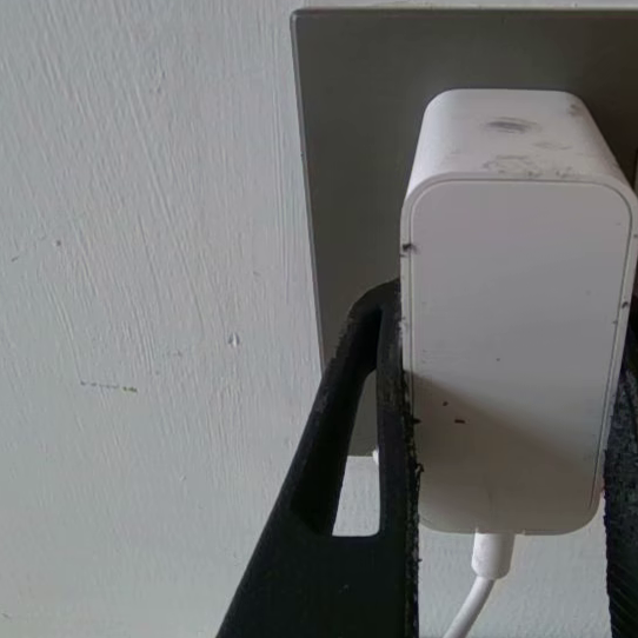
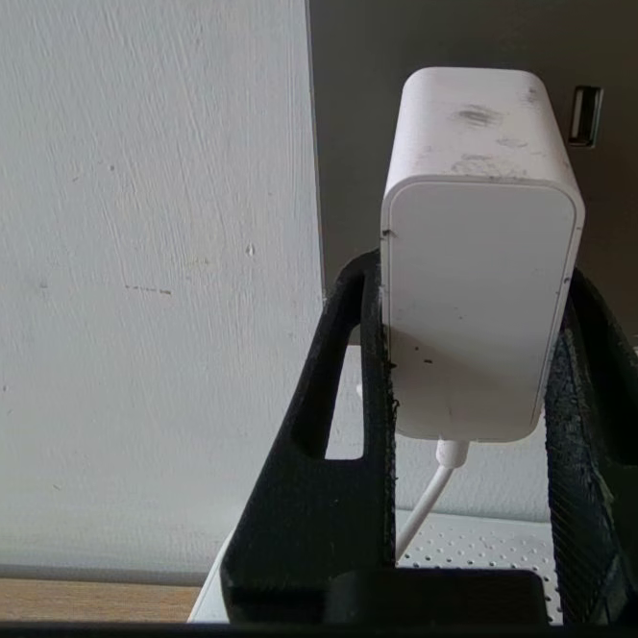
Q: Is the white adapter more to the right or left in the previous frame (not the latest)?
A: Right
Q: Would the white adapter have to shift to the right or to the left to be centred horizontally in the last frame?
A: Left
